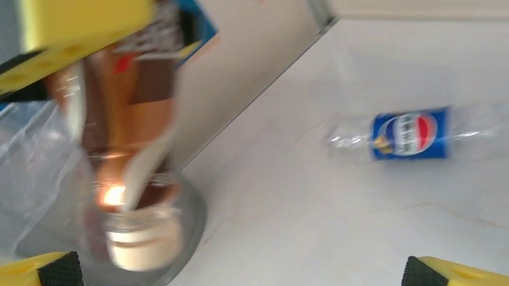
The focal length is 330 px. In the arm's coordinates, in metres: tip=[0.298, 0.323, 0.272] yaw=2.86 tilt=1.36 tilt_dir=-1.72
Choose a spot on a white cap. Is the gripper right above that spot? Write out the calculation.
White cap: at (142, 237)
Where the gripper would land: below the image
Offset right in the image ≈ -0.058 m
Offset up in the image ≈ 0.037 m
Image right, in the arm's axes = (cos(yaw), sin(yaw)) = (cos(2.86), sin(2.86)) = (-0.961, 0.278)
Image up, in the arm's axes = (-sin(yaw), cos(yaw)) = (-0.278, -0.961)
Move = offset right * image right + offset up * image up = -0.058 * (-0.961, 0.278) + 0.037 * (-0.278, -0.961) = (0.045, -0.052) m
Goal = tip + move = (0.298, 0.323) + (0.045, -0.052) = (0.343, 0.271) m
Distance to move = sqrt(0.045^2 + (-0.052)^2) = 0.069 m
Lined up (within 0.02 m)? 0.069 >= 0.02, so no
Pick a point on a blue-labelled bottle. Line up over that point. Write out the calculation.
Blue-labelled bottle: at (408, 133)
Where the gripper would land: below the image
Offset right in the image ≈ 0.088 m
Offset up in the image ≈ 0.234 m
Image right, in the arm's axes = (cos(yaw), sin(yaw)) = (cos(2.86), sin(2.86)) = (-0.961, 0.278)
Image up, in the arm's axes = (-sin(yaw), cos(yaw)) = (-0.278, -0.961)
Move = offset right * image right + offset up * image up = 0.088 * (-0.961, 0.278) + 0.234 * (-0.278, -0.961) = (-0.150, -0.200) m
Goal = tip + move = (0.298, 0.323) + (-0.150, -0.200) = (0.148, 0.123) m
Distance to move = sqrt((-0.150)^2 + (-0.200)^2) = 0.250 m
Lined up already (within 0.02 m)? 0.250 >= 0.02, so no
